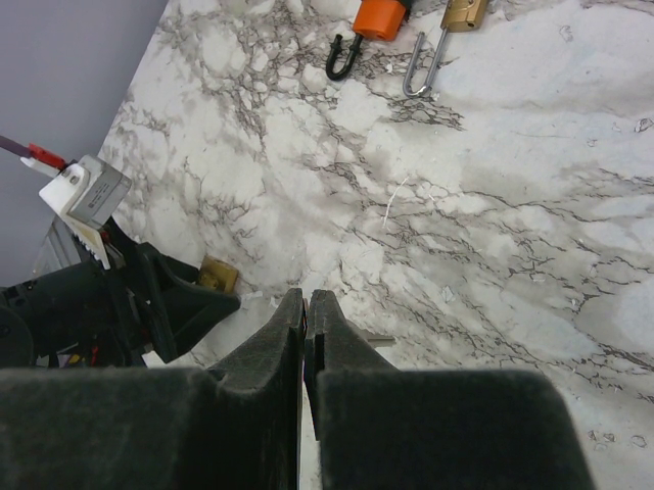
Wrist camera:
Q: distance between the spot at x=546, y=108 and the spot at x=235, y=328?
[A] 14.8 cm
[B] 64.4 cm
[C] 30.9 cm
[D] 7.1 cm
Answer:
[C]
Q: distance between the spot at x=154, y=339 and the spot at x=277, y=123?
[A] 49.8 cm
[B] 23.1 cm
Answer:
[B]
Q: distance between the spot at x=290, y=27 and the spot at x=322, y=149?
[A] 29.1 cm
[B] 8.7 cm
[C] 15.9 cm
[D] 53.3 cm
Answer:
[C]
